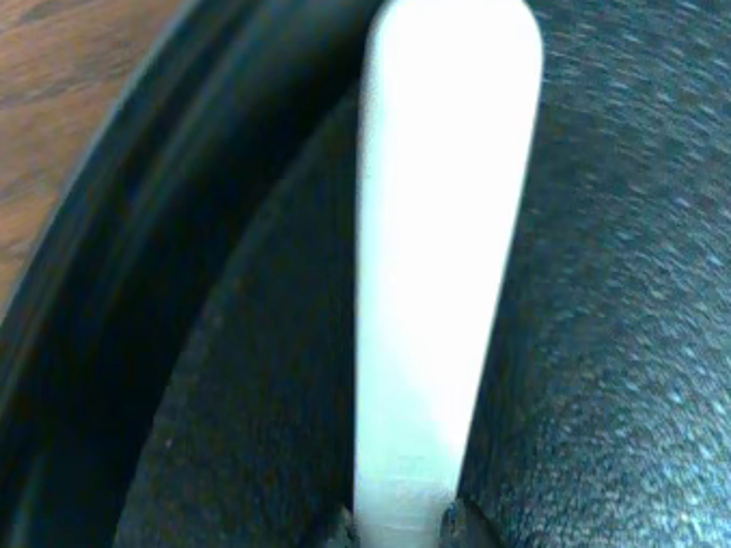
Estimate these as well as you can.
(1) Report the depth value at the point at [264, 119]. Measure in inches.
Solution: Approximately 3.7in.
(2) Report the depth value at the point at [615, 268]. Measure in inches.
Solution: Approximately 3.8in.
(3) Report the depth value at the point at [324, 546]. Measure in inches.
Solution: Approximately 3.1in.
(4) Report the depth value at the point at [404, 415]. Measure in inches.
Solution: Approximately 3.7in.
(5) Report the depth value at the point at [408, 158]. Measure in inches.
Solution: Approximately 3.7in.
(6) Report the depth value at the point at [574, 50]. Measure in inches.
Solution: Approximately 3.8in.
